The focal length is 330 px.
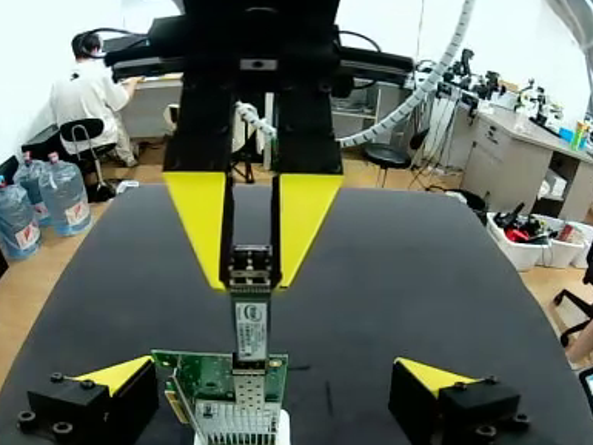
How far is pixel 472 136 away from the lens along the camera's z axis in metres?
2.051

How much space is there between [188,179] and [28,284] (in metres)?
1.781

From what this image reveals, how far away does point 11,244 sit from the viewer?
1.303 m

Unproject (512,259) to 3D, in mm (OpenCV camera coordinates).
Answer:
(1236, 186, 1547)

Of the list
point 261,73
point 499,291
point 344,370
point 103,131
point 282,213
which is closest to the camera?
point 282,213

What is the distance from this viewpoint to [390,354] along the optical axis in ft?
1.021

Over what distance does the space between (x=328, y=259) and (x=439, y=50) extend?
2.924 m

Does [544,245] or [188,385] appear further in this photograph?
[544,245]

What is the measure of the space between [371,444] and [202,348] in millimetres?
190

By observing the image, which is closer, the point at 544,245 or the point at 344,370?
the point at 344,370

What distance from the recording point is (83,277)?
360 millimetres

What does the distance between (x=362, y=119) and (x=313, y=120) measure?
2.652 m

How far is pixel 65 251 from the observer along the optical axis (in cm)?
147.2

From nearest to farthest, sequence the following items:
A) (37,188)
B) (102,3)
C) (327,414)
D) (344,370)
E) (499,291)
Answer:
(327,414), (344,370), (499,291), (37,188), (102,3)

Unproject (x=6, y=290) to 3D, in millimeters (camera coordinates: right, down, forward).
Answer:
(-1508, 328, 1162)

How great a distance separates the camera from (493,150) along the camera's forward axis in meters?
1.645

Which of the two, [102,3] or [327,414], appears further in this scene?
[102,3]

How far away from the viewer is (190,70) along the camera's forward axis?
0.406 feet

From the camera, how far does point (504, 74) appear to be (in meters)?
2.440

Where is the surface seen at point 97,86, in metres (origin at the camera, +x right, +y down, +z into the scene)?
(-1.202, -0.868, 1.606)

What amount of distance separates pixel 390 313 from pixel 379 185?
2097mm

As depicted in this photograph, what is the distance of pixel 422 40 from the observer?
2.457m

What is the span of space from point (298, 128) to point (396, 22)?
3007 mm
